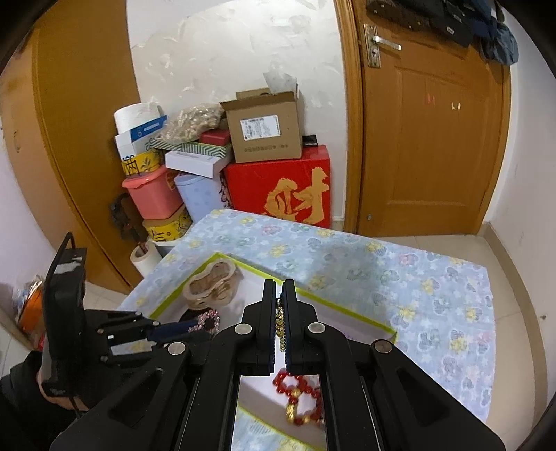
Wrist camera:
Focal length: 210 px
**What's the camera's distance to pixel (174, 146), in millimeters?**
About 667 millimeters

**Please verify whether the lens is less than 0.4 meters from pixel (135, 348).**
Yes

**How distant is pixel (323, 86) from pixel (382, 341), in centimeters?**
About 86 centimeters

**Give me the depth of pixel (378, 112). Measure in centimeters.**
About 65 centimeters

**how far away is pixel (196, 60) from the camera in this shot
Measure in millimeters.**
About 630 millimeters

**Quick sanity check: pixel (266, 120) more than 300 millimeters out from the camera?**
Yes

